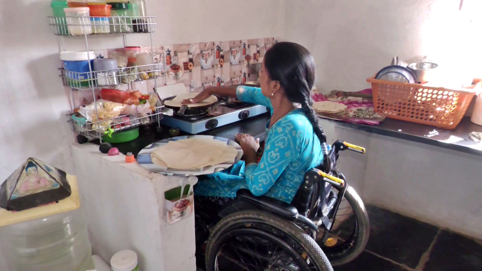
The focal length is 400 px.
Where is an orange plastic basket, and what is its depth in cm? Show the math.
Location: (420, 103)
Endpoints: (373, 95), (466, 110)
Apparent size = √((466 − 373)² + (110 − 95)²) = 94 px
True size ≈ 47.9 cm
Distance from the camera = focal length × true size / apparent size = 400 × 47.9 / 94 = 203.8 cm
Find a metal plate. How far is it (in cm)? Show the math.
Location: (185, 172)
Endpoints: (137, 160), (241, 155)
Apparent size = √((241 − 137)² + (160 − 155)²) = 104 px
True size ≈ 37.6 cm
Distance from the camera = focal length × true size / apparent size = 400 × 37.6 / 104 = 144.6 cm
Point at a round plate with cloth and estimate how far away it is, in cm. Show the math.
Location: (181, 158)
Endpoints: (137, 158), (242, 152)
Apparent size = √((242 − 137)² + (158 − 152)²) = 105 px
True size ≈ 39.1 cm
Distance from the camera = focal length × true size / apparent size = 400 × 39.1 / 105 = 149.0 cm
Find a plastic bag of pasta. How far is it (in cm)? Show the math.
Location: (102, 110)
Endpoints: (79, 113), (126, 105)
Apparent size = √((126 − 79)² + (113 − 105)²) = 48 px
True size ≈ 19.1 cm
Distance from the camera = focal length × true size / apparent size = 400 × 19.1 / 48 = 159.2 cm
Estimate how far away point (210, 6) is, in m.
2.26
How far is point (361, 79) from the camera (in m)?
2.51
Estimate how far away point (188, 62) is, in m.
2.21
